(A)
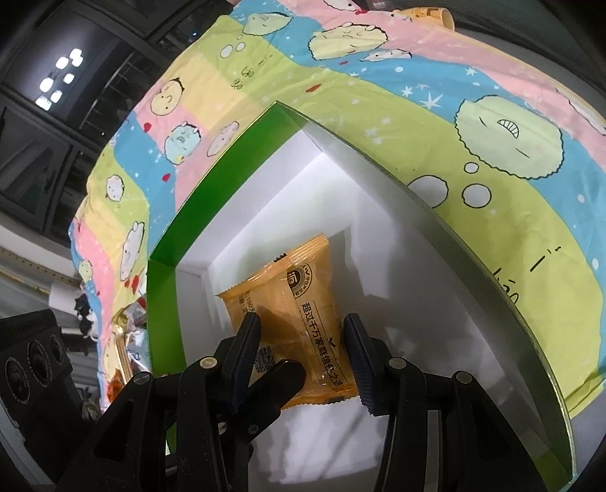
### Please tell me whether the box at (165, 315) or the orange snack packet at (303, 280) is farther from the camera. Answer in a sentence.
The box is deeper.

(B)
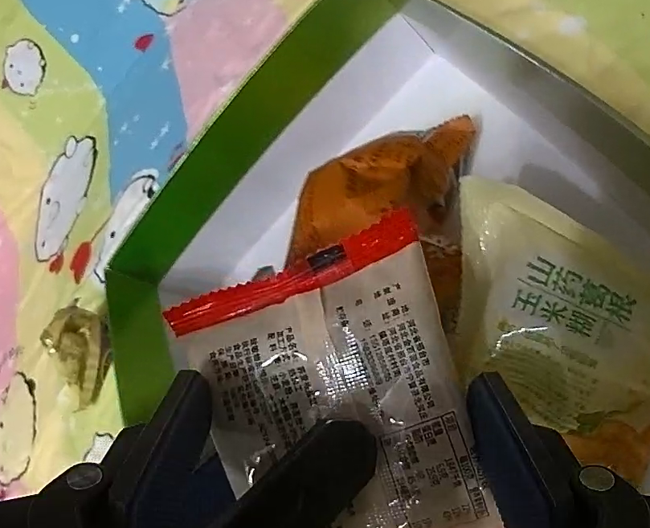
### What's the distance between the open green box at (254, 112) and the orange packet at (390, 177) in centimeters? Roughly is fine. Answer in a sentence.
They're about 8 cm apart.

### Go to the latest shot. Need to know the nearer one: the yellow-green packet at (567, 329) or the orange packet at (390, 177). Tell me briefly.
the yellow-green packet

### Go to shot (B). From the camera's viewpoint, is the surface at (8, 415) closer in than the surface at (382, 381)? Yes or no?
no

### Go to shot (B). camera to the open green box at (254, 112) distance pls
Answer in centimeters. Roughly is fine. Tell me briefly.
22 cm.

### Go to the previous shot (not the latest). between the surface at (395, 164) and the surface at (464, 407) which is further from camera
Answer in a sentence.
The surface at (395, 164) is the farther one.

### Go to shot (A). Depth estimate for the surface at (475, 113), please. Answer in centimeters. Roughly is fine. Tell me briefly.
14 cm, roughly.

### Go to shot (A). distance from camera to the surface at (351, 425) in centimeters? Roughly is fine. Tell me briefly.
Close to 11 cm.

